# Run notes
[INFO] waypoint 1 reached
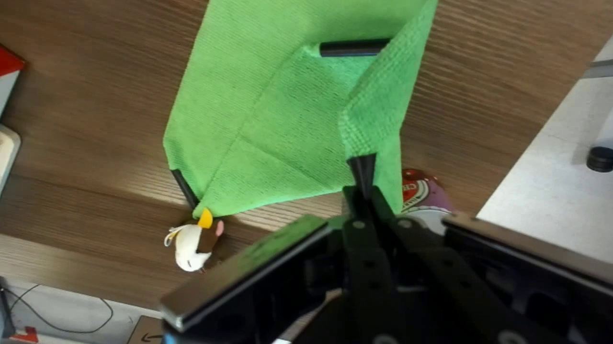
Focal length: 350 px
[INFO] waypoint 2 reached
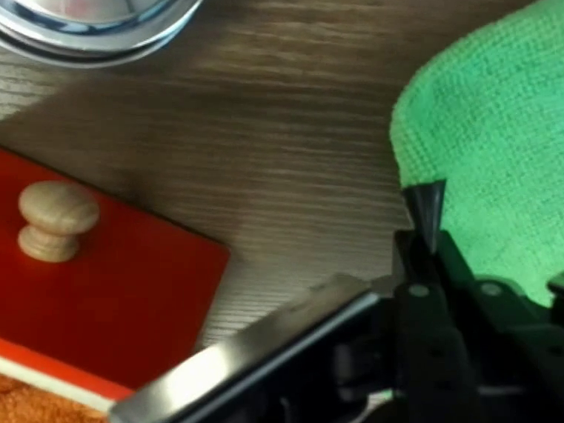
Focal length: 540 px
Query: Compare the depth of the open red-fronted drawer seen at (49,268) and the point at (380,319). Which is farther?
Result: The open red-fronted drawer seen at (49,268).
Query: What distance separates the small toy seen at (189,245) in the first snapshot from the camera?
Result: 0.317 m.
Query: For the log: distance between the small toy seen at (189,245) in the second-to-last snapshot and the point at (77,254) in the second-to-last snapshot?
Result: 0.137 m.
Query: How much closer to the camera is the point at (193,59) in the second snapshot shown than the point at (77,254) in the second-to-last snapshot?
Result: 0.156 m.
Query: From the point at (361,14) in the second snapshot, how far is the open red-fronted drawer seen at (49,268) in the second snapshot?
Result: 0.135 m.
